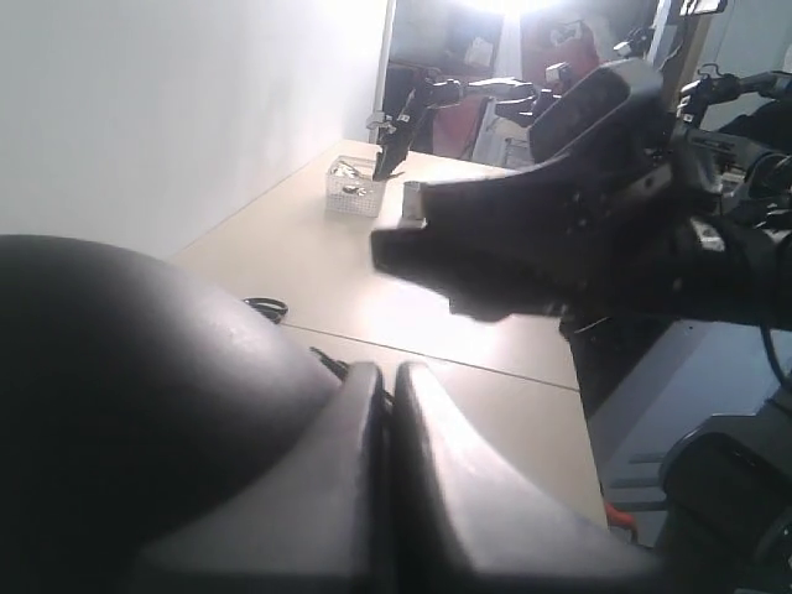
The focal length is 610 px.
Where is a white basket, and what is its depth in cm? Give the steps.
Position in the image: (355, 194)
Edge pixels: (327, 181), (384, 191)
Size in pixels = √((384 - 327)² + (191 - 181)²) = 58 px
Physical size ≈ 11.7 cm
Distance = focal length · physical size / size in pixels = 610 · 11.7 / 58 = 123.1 cm
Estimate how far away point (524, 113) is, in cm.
100.1
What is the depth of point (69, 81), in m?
0.64
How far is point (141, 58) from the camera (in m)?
0.76
